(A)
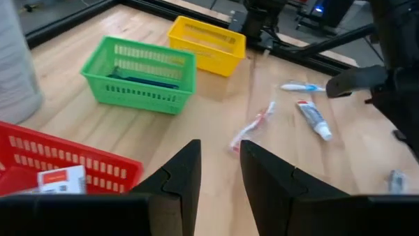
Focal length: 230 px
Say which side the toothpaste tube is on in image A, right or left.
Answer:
Right.
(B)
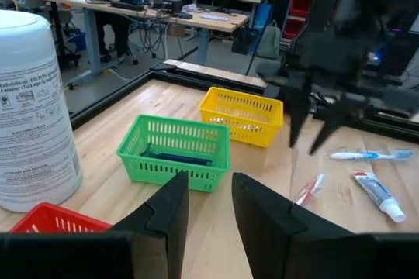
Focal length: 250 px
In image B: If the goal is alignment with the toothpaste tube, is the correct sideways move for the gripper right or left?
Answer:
Right.
